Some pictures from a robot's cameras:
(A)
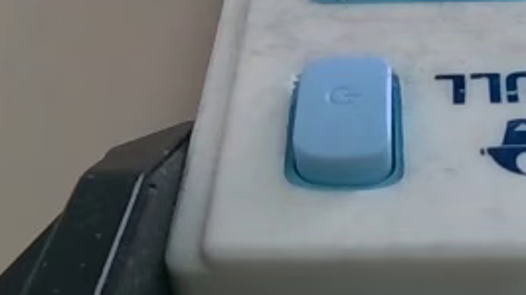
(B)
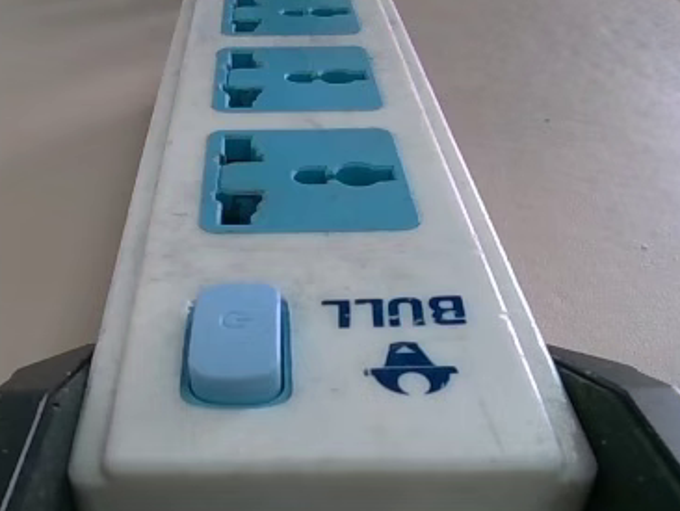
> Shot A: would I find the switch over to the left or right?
right
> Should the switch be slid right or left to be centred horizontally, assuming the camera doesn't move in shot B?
right
